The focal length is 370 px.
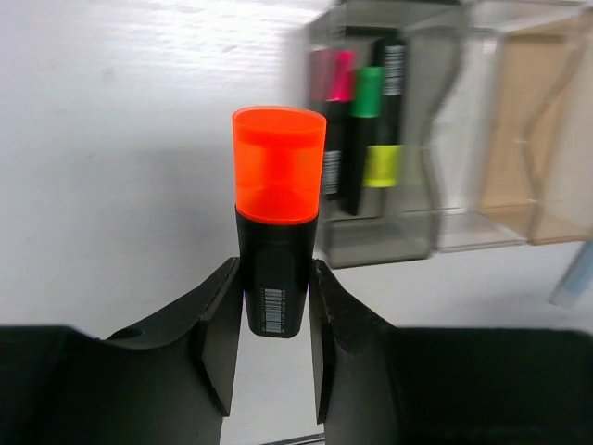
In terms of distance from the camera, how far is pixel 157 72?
0.771 ft

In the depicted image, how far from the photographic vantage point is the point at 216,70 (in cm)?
24.3

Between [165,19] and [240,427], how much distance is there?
0.238 meters

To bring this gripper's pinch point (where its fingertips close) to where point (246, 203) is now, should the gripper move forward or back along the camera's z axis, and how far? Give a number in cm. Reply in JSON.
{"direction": "back", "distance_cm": 3.0}

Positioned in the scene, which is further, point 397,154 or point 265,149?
point 397,154

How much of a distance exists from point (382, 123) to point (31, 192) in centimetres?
24.7

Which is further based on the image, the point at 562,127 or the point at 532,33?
the point at 562,127

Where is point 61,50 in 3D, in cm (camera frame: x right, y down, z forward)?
(-13.9, -10.7, 21.9)

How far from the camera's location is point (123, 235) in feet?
0.873

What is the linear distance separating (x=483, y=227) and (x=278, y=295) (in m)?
0.279

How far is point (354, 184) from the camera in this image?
0.270 meters

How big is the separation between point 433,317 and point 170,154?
0.291m

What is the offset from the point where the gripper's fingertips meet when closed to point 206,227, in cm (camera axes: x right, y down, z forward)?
(-5.8, -1.6, 12.9)

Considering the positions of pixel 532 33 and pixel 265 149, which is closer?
pixel 265 149

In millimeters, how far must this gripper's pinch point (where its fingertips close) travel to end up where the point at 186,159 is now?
143

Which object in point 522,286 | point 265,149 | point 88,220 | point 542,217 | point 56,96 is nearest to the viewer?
point 265,149

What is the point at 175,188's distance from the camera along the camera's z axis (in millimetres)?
263

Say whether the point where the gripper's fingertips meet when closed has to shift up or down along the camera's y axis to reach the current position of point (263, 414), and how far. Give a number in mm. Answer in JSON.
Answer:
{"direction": "down", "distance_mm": 165}

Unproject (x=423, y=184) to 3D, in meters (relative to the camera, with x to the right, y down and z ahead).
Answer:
(0.115, -0.036, 0.311)

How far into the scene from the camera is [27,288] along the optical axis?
262 millimetres

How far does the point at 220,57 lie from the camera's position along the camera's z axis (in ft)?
0.789

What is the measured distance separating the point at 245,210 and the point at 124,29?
17.7 cm

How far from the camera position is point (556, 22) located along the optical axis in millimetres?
288

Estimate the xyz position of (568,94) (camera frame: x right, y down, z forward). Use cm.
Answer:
(24.3, -11.5, 31.4)

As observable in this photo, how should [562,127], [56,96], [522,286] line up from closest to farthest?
[56,96]
[562,127]
[522,286]

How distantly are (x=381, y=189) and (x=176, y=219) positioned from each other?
0.539ft

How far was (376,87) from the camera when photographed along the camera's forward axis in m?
0.247
